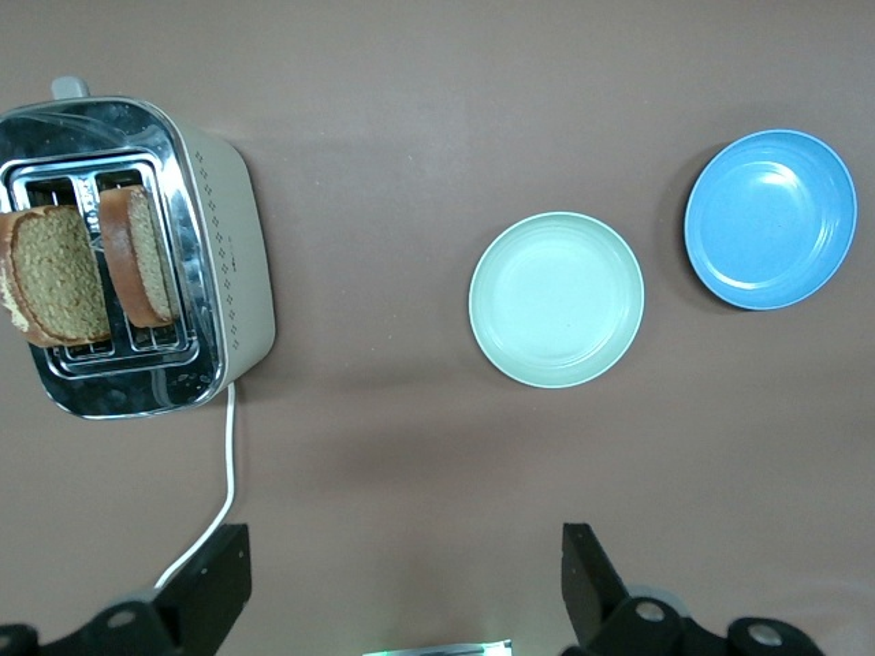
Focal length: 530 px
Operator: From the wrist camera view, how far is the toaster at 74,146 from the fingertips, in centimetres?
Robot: About 40.2cm.
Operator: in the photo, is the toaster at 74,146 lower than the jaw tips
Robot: No.
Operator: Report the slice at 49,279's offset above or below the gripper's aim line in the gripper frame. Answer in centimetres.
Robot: 8.2cm up.
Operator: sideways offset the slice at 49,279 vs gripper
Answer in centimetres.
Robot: 27.9cm left.
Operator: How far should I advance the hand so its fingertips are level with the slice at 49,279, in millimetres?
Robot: About 231mm.
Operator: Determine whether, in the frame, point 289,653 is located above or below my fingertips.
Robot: Below.
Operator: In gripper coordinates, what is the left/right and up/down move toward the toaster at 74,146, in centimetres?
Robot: 26.4cm left, then 18.1cm up.
